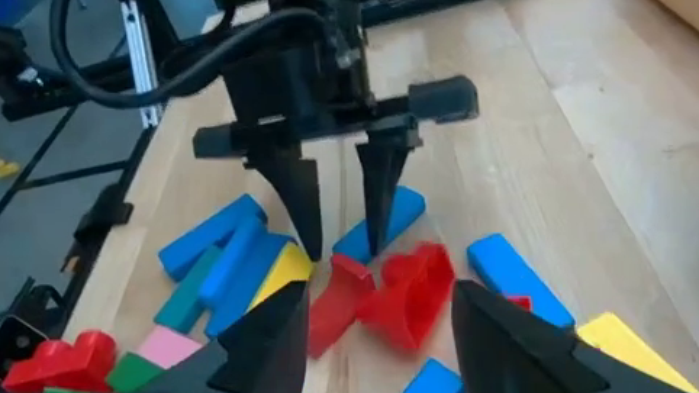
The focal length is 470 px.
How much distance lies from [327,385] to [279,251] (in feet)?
0.339

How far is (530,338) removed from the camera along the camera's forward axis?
0.075 metres

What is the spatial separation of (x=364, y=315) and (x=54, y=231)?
6.119ft

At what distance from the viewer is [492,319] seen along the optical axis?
8.3cm

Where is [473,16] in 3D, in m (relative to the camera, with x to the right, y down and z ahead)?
(0.140, -0.203, 0.545)

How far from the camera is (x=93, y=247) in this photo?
1.394 ft

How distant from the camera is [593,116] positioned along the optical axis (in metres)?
0.384

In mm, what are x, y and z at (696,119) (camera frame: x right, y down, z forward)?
(257, -57, 356)

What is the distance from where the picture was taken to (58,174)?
6.699ft

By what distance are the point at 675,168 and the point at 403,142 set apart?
0.200 meters

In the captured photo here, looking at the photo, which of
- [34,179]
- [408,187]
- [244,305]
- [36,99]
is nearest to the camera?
[244,305]

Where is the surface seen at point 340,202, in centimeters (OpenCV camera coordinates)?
(-0.8, 0.5, 38.7)

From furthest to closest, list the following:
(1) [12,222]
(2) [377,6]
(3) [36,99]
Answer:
(1) [12,222], (3) [36,99], (2) [377,6]

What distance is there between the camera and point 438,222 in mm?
348

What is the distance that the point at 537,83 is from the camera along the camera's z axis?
43.2 centimetres

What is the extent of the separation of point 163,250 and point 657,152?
1.243 feet

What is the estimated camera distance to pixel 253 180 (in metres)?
0.435

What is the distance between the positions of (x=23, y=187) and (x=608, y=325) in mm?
2394

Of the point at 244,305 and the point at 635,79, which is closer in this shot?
the point at 244,305

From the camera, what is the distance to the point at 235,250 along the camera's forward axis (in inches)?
13.48

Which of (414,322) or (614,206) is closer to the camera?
(414,322)

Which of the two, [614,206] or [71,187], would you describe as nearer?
[614,206]

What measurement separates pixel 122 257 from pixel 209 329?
0.147 meters
